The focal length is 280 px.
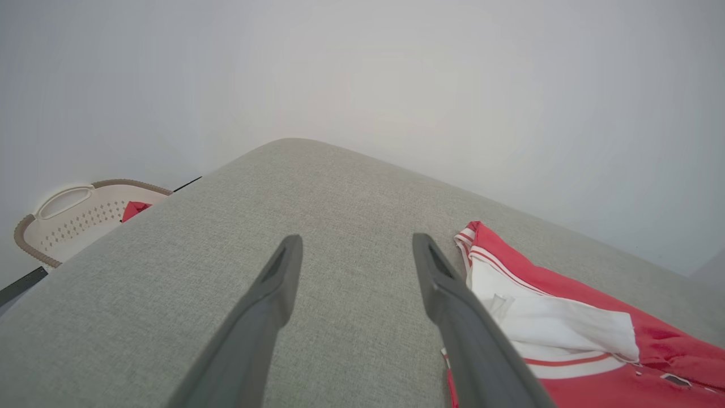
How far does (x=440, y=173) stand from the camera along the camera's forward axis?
68.9cm

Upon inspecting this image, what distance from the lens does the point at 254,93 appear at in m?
0.716

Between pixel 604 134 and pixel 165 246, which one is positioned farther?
pixel 604 134

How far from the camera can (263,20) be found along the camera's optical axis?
61.8 cm

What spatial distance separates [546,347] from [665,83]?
0.595 m

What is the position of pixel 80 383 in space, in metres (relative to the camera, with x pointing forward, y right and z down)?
(0.165, -0.180, 0.107)

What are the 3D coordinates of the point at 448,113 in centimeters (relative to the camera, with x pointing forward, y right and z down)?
(61.5, 19.3, -23.1)

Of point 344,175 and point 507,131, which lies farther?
point 507,131

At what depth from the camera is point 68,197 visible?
0.552m

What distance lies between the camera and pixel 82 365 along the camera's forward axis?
0.173 m

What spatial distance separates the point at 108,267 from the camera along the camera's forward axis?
231 millimetres

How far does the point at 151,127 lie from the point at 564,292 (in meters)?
0.897

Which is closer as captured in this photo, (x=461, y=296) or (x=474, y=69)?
(x=461, y=296)

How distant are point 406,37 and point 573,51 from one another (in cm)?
31.2

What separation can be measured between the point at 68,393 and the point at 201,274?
10.9 centimetres

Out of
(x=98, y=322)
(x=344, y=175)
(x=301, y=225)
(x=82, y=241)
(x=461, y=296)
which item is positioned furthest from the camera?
(x=82, y=241)

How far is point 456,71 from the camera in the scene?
56.6 cm

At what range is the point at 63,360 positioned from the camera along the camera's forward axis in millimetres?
173

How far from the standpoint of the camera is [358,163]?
0.487m

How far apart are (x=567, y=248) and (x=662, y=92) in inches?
15.60

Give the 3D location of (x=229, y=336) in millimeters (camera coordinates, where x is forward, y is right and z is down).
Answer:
(65, -31, 28)

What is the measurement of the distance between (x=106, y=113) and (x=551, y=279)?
845 mm

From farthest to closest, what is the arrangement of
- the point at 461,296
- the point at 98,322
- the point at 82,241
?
1. the point at 82,241
2. the point at 98,322
3. the point at 461,296
